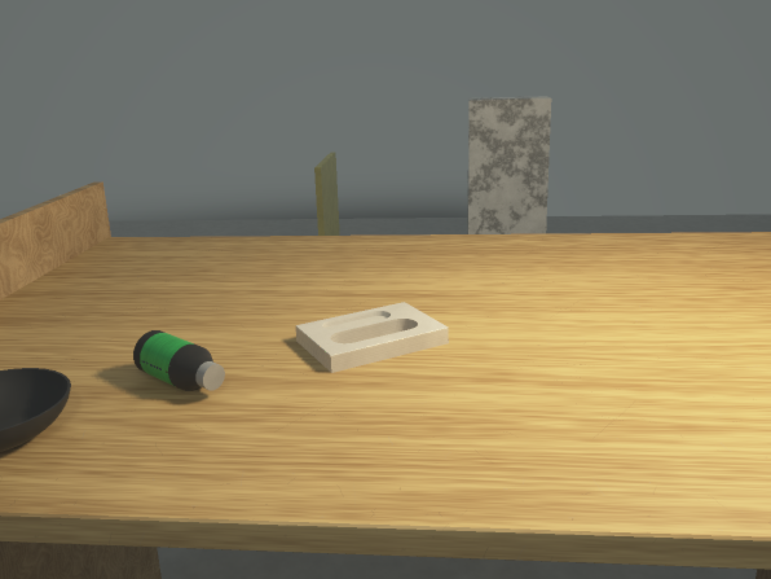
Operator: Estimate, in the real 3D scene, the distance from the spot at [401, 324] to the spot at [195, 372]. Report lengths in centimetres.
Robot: 29 cm
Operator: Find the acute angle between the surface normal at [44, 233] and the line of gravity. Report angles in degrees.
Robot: 90°
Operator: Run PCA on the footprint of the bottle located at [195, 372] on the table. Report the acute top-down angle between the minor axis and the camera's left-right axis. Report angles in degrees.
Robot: 50°
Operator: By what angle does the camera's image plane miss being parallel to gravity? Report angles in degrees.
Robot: 19°
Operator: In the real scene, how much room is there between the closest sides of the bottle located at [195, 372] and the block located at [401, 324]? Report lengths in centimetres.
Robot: 12 cm
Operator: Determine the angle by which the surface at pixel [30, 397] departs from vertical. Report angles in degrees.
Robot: 47°
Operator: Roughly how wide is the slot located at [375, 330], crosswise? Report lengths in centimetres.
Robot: 4 cm
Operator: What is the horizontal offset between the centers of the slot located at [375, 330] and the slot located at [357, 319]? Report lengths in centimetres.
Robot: 5 cm
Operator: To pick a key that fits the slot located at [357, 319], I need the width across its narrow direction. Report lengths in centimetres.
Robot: 3 cm
